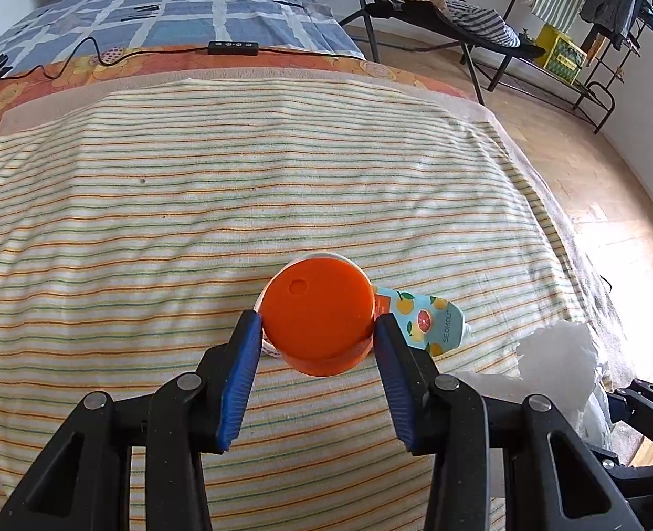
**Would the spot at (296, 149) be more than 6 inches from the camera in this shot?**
Yes.

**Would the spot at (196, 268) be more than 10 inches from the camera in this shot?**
No.

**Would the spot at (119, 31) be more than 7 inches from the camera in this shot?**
Yes.

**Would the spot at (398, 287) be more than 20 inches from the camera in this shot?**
No.

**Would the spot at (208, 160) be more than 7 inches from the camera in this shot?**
Yes.

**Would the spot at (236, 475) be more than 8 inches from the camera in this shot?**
No.

